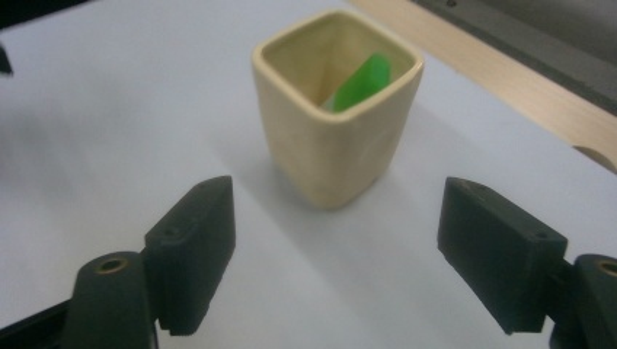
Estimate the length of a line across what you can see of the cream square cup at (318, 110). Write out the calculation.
Actual span ≈ 12.2 cm
Endpoints: (271, 150), (403, 42)
Span in the image = √((403 - 271)² + (150 - 42)²) = 171 px
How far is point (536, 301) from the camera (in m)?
0.068
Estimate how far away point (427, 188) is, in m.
0.269
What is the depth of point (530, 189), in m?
0.268
